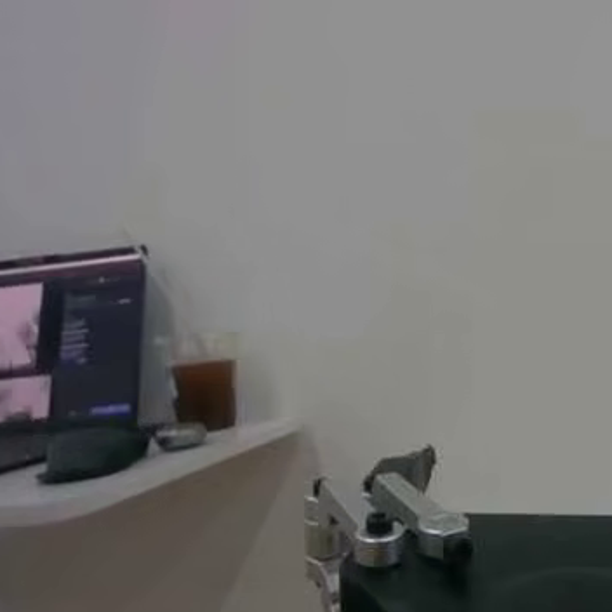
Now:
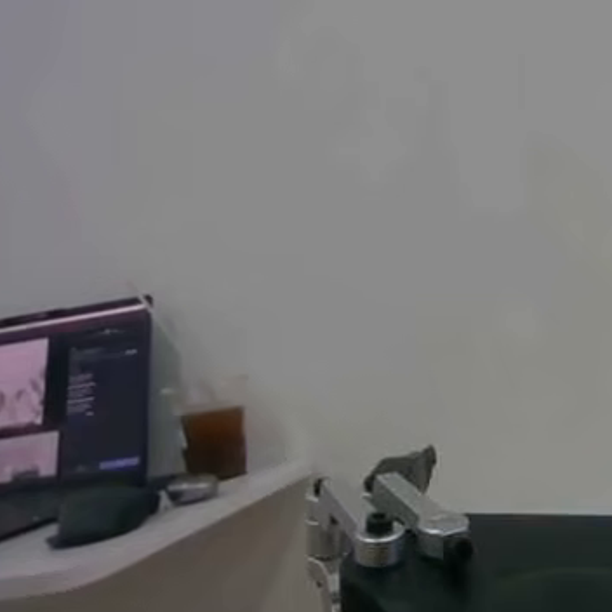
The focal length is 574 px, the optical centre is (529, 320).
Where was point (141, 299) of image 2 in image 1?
[136, 249]
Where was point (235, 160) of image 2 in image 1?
[235, 114]
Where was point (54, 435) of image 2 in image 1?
[47, 379]
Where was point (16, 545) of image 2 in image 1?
[7, 479]
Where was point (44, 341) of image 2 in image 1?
[39, 286]
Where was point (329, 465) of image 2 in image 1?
[319, 425]
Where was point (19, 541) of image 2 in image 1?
[10, 476]
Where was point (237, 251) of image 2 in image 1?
[234, 206]
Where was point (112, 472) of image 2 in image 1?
[103, 416]
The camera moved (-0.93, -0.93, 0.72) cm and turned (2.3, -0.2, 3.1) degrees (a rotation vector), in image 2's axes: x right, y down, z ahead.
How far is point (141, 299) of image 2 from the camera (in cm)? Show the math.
Same point in image 1: (136, 249)
Lens distortion: small
Without the rotation = (136, 249) rotated by (-2.3, 0.2, -3.1) degrees = (138, 294)
Parallax in y = 294 - 299 = -5 px, too small to triangulate
Depth by eye: about 76.5 cm
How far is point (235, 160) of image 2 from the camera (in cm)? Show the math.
Same point in image 1: (235, 114)
Lens distortion: small
Without the rotation = (235, 114) rotated by (-2.3, 0.2, -3.1) degrees = (231, 156)
Parallax in x = 231 - 235 = -4 px, too small to triangulate
Depth by eye: about 76.9 cm
